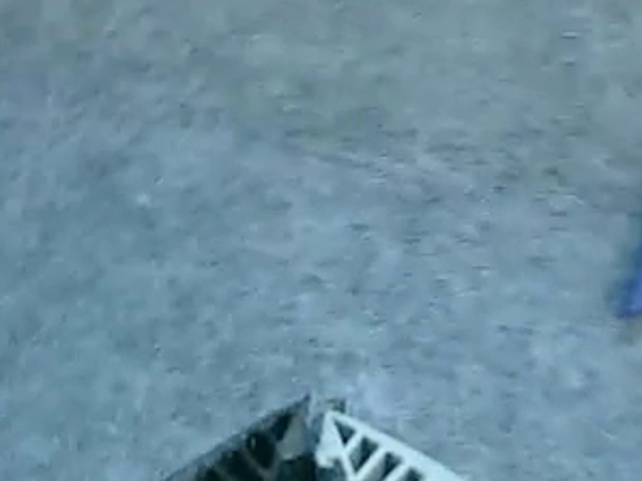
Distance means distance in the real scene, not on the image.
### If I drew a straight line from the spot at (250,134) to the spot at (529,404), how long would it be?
~4.7 in

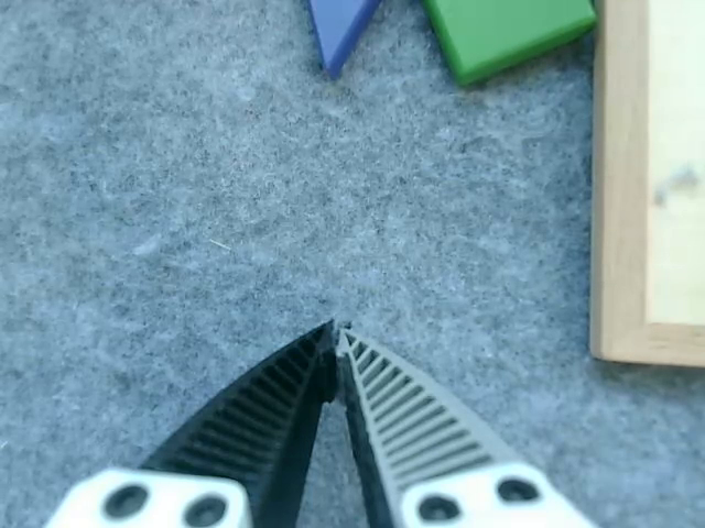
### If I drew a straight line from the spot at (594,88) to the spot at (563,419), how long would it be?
~3.2 in

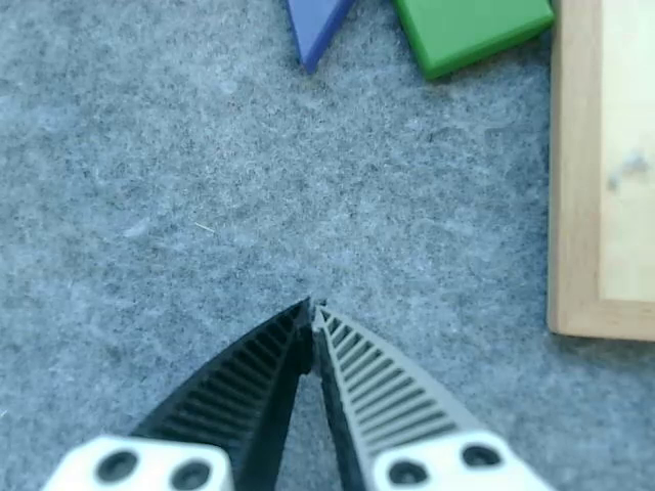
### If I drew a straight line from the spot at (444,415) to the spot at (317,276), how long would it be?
~2.3 in

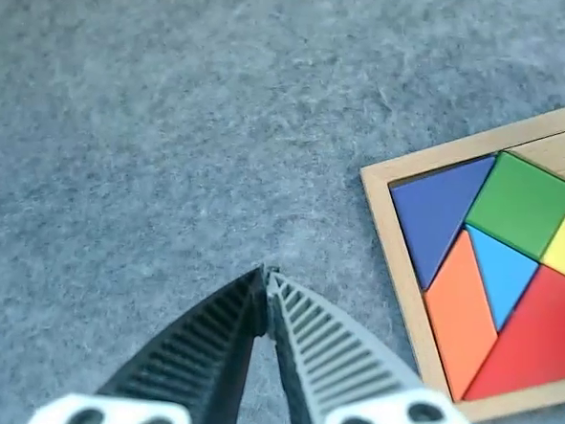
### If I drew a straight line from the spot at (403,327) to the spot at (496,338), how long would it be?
~1.5 in

